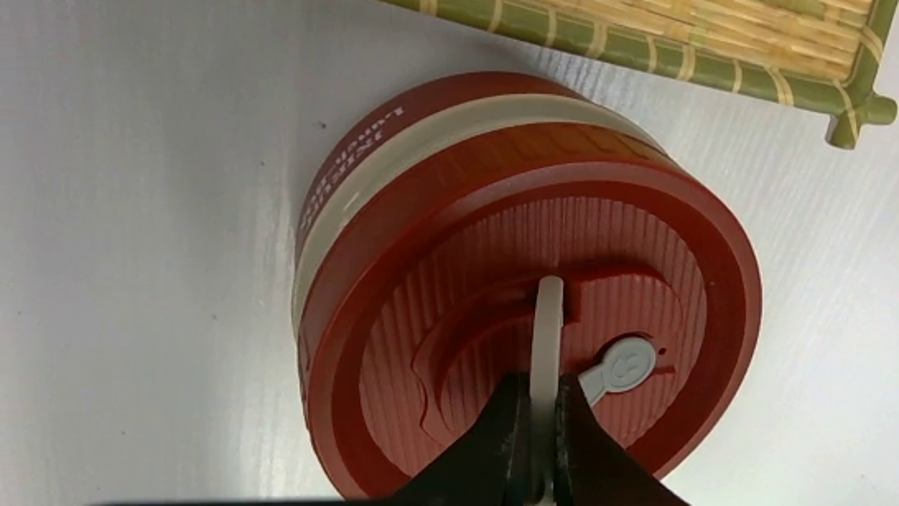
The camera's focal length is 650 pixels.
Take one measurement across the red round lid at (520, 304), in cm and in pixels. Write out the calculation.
Physical span ≈ 10.9 cm
Edges: (301, 321), (759, 286)
Span in the image = √((759 − 301)² + (321 − 286)²) = 459 px
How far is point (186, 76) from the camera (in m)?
0.162
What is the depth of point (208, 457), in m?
0.224
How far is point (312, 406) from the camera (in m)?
0.133
